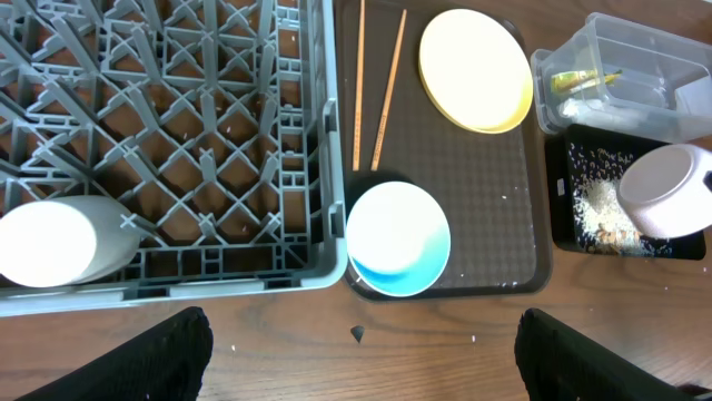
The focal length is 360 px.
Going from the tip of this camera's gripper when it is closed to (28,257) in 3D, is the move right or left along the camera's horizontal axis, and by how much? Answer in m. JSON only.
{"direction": "left", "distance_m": 0.212}

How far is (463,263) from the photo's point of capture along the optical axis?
451 millimetres

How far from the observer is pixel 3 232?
0.743 ft

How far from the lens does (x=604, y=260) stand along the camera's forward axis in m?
0.535

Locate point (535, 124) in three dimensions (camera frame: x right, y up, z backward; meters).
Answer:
(0.264, 0.115, -0.537)

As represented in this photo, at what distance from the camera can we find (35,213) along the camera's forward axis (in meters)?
0.233

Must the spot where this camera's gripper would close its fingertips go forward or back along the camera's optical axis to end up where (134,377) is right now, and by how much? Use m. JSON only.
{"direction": "back", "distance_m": 0.027}

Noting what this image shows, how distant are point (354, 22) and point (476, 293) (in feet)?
1.239

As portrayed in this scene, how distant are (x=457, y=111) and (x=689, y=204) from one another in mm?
278

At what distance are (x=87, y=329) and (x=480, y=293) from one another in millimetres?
415

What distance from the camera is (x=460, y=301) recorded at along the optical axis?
1.454 ft

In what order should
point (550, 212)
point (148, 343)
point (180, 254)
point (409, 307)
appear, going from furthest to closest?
point (550, 212) → point (409, 307) → point (180, 254) → point (148, 343)

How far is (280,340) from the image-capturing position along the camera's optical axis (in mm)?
368

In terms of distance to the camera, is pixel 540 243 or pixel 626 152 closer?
pixel 540 243

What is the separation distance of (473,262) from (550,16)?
0.445 metres

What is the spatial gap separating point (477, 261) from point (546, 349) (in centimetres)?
39.6

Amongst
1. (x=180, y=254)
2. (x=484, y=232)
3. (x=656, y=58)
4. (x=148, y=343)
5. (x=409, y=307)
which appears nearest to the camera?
(x=148, y=343)

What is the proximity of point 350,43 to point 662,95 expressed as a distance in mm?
591

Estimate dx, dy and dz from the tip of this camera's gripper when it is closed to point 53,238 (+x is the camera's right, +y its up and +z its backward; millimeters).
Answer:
(-200, 9, -140)

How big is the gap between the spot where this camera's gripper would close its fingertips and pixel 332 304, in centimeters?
30.8

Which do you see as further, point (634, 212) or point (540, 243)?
point (540, 243)

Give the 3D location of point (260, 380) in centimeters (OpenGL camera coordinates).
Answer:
(-9.7, -17.7, -35.5)

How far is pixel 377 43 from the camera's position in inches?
18.53

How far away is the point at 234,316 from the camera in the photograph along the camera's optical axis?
357mm

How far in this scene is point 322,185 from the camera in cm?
33.7

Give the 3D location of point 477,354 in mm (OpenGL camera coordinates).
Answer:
(145, -187, -438)

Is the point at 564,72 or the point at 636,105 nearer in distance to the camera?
the point at 636,105
